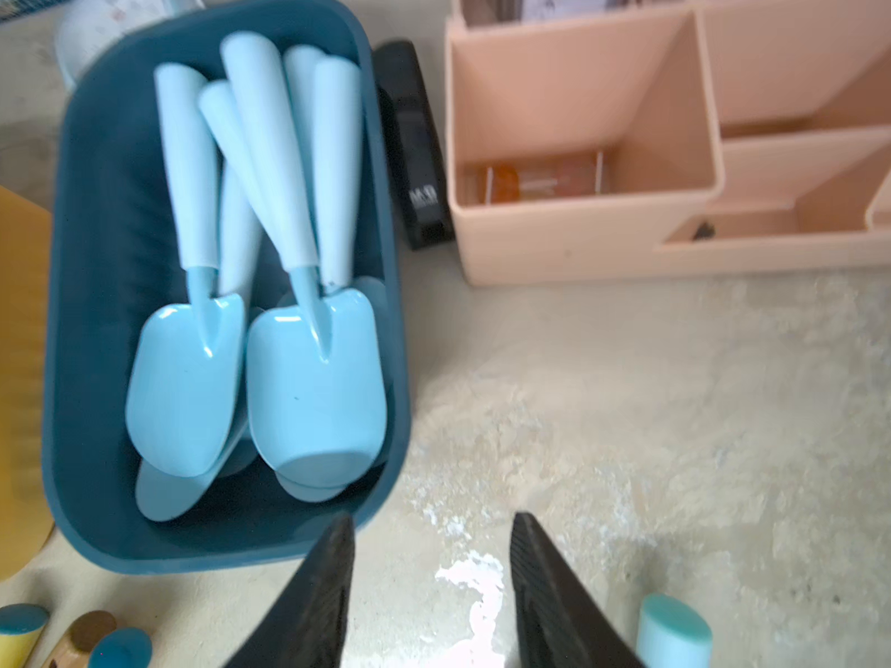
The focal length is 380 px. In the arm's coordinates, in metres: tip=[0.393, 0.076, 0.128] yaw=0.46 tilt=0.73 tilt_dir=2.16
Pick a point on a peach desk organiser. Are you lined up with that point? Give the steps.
Peach desk organiser: at (586, 242)
Where the gripper would land if it went straight down: (457, 490)
Offset right in the picture ≈ 0.056 m
Offset up in the picture ≈ 0.095 m
Picture right, in the arm's axes = (cos(yaw), sin(yaw)) = (cos(0.46), sin(0.46)) = (0.896, 0.444)
Picture up, in the arm's axes = (-sin(yaw), cos(yaw)) = (-0.444, 0.896)
Move = offset right · picture right + offset up · picture up = 0.056 · (0.896, 0.444) + 0.095 · (-0.444, 0.896) = (0.008, 0.110) m
New position = tip + move = (0.393, 0.076) + (0.008, 0.110) = (0.401, 0.186) m
Length of the move = √(0.008² + 0.110²) = 0.110 m
Lined up (within 0.02 m)? 0.110 ≥ 0.02, so no
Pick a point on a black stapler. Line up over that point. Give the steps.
Black stapler: at (412, 162)
Where the gripper would land if it went straight down: (457, 490)
Offset right in the picture ≈ -0.021 m
Offset up in the picture ≈ 0.154 m
Picture right, in the arm's axes = (cos(yaw), sin(yaw)) = (cos(0.46), sin(0.46)) = (0.896, 0.444)
Picture up, in the arm's axes = (-sin(yaw), cos(yaw)) = (-0.444, 0.896)
Move = offset right · picture right + offset up · picture up = -0.021 · (0.896, 0.444) + 0.154 · (-0.444, 0.896) = (-0.087, 0.129) m
New position = tip + move = (0.393, 0.076) + (-0.087, 0.129) = (0.306, 0.205) m
Length of the move = √((-0.087)² + 0.129²) = 0.156 m
Lined up to begin with (within 0.02 m)? 0.156 ≥ 0.02, so no
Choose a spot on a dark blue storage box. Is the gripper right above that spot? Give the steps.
Dark blue storage box: at (77, 290)
Where the gripper would land if it went straight down: (457, 490)
Offset right in the picture ≈ -0.183 m
Offset up in the picture ≈ 0.087 m
Picture right, in the arm's axes = (cos(yaw), sin(yaw)) = (cos(0.46), sin(0.46)) = (0.896, 0.444)
Picture up, in the arm's axes = (-sin(yaw), cos(yaw)) = (-0.444, 0.896)
Move = offset right · picture right + offset up · picture up = -0.183 · (0.896, 0.444) + 0.087 · (-0.444, 0.896) = (-0.203, -0.003) m
New position = tip + move = (0.393, 0.076) + (-0.203, -0.003) = (0.190, 0.073) m
Length of the move = √((-0.203)² + (-0.003)²) = 0.203 m
Lined up (within 0.02 m)? 0.203 ≥ 0.02, so no
